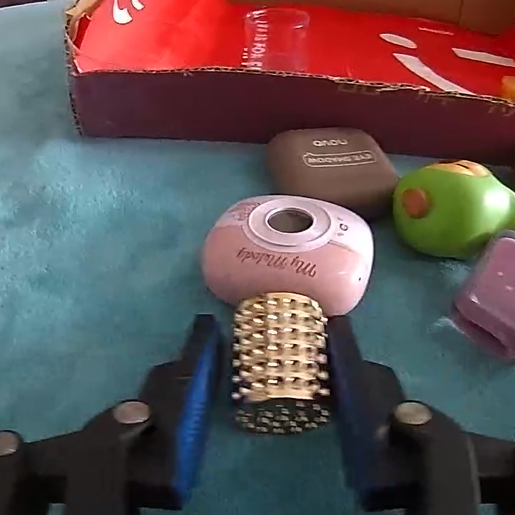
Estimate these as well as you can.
Query: Ignore everything else; how wide is the gold studded tube, in millimetres?
Result: Approximately 23mm.
Query: What's the 3D distance the gold studded tube @ (x=279, y=330) to the pink case @ (x=322, y=259), in millimetres?
Result: Approximately 25mm.
Query: Nearer to camera: the teal blanket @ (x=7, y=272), or the gold studded tube?
Result: The gold studded tube.
